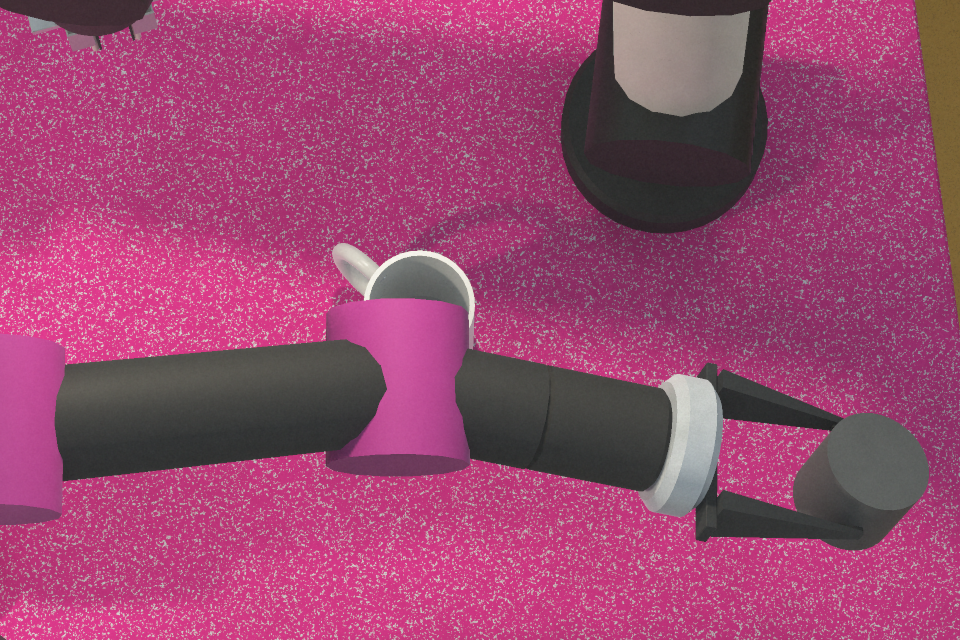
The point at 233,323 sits 185 centimeters from the camera.
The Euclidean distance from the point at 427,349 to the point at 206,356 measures 11 centimeters.
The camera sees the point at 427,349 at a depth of 144 centimeters.
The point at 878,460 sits 150 centimeters from the camera.
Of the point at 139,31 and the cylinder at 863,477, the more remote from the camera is the point at 139,31.
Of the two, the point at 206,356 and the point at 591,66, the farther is the point at 591,66.
